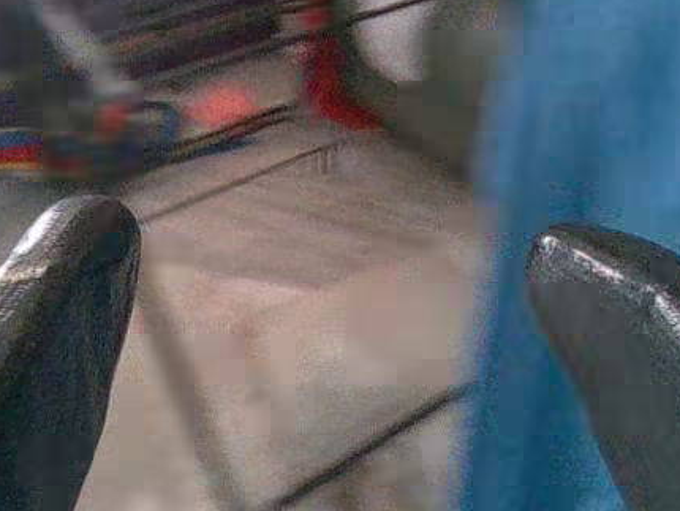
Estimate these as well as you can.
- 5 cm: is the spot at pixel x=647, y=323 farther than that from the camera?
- Yes
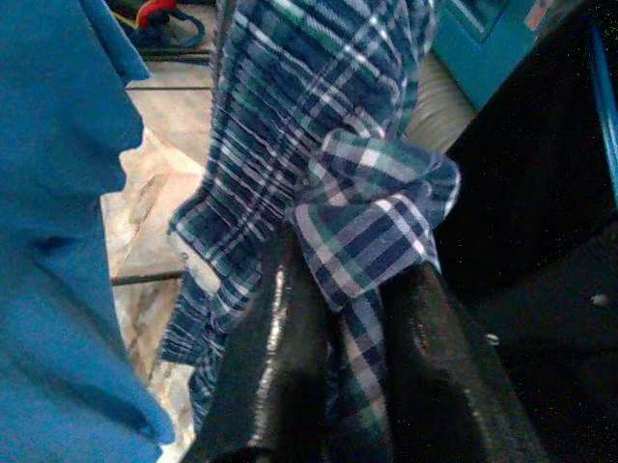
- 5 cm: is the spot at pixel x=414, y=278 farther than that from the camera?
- Yes
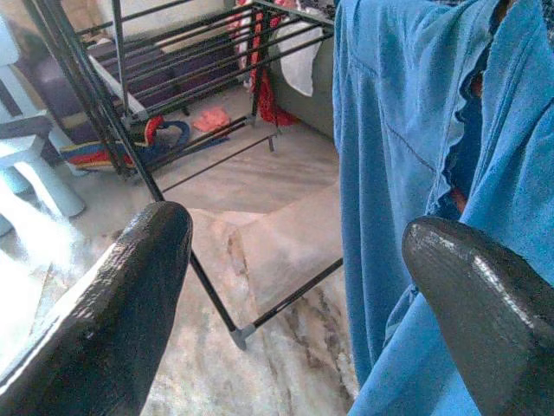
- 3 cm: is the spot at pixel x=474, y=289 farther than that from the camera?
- Yes
